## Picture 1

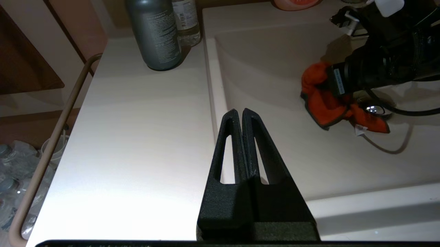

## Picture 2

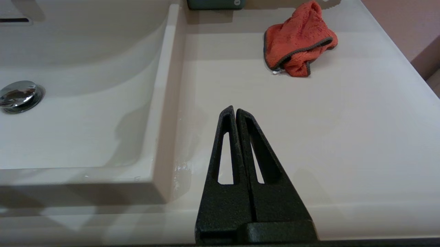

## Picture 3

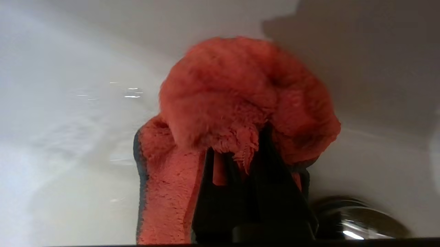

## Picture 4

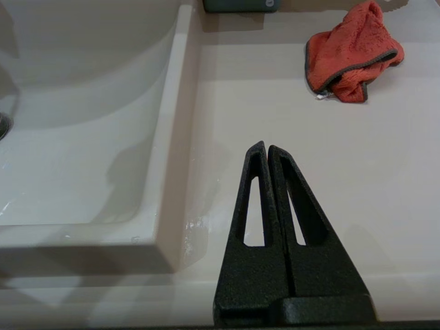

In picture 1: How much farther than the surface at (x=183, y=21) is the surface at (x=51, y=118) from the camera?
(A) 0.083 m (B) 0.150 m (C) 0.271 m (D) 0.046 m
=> C
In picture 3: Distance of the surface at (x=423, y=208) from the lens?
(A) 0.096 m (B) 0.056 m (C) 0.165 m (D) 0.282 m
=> A
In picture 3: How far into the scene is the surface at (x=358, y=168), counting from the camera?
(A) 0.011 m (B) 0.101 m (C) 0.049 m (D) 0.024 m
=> B
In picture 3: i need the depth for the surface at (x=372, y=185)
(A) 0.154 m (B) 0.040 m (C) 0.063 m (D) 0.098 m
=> D
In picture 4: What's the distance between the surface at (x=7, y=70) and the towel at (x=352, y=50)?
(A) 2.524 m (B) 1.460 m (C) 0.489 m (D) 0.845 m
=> C
